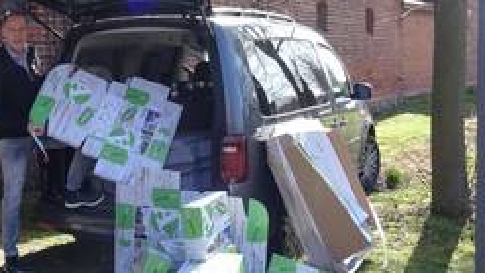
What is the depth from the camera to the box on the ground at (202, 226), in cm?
465.2
